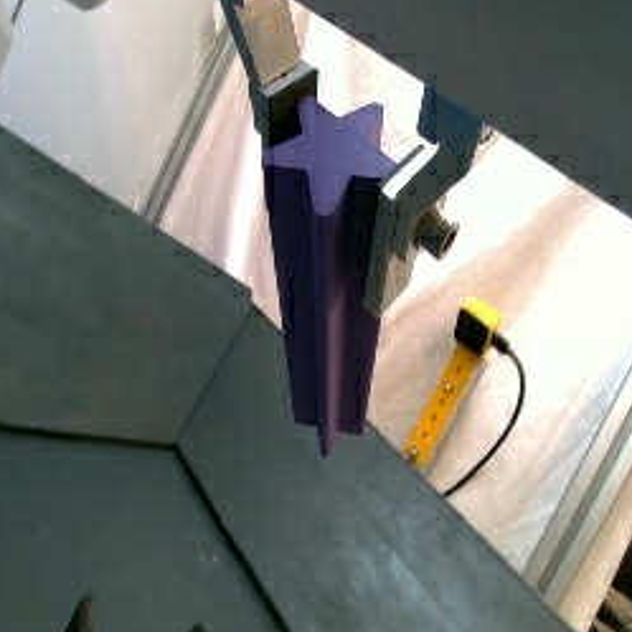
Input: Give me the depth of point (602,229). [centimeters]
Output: Maybe 53.1 centimeters.
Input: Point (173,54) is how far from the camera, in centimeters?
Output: Its depth is about 97.1 centimeters.
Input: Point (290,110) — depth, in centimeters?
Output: Close to 13.5 centimeters.
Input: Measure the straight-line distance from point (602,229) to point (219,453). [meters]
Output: approx 0.542 meters
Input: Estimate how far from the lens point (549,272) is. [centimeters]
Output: 54.7 centimeters.
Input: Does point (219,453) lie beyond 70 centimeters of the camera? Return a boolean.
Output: false
